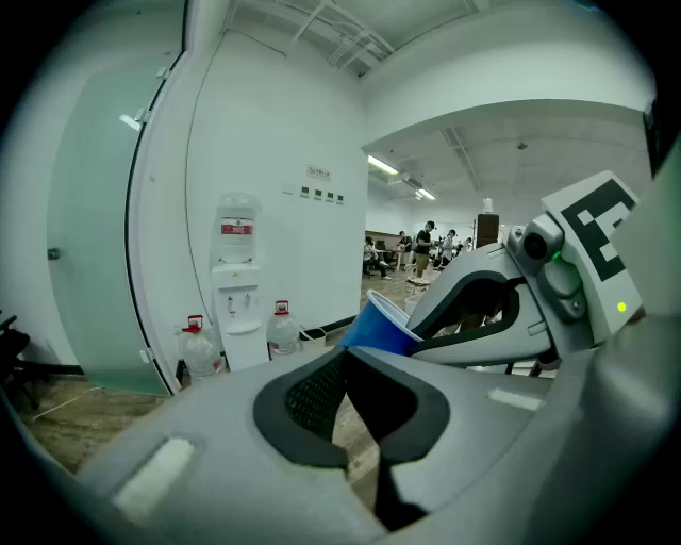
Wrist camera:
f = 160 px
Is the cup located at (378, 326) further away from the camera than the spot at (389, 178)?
No.
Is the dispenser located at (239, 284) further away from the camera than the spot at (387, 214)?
No.
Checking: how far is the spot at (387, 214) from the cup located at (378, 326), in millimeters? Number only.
5691
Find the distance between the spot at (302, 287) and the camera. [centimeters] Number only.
148.9
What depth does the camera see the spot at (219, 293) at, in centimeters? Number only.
81.9
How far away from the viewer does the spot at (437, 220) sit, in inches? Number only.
209.9
